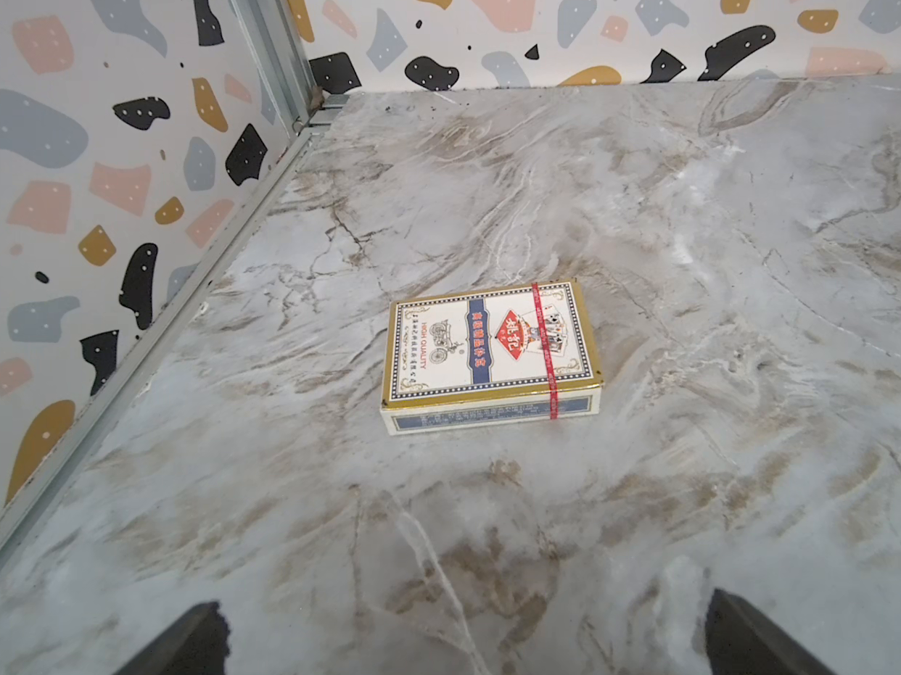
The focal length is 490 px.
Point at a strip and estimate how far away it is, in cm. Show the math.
Pixel: (546, 358)
Edges: (536, 283), (556, 418)
Apparent size = sqrt((556 - 536)^2 + (418 - 283)^2) = 136 px
True size ≈ 6.1 cm
Distance = focal length * true size / apparent size = 490 * 6.1 / 136 = 22.0 cm
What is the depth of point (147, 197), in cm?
33.6
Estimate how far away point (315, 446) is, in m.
0.213
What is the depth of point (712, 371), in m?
0.211
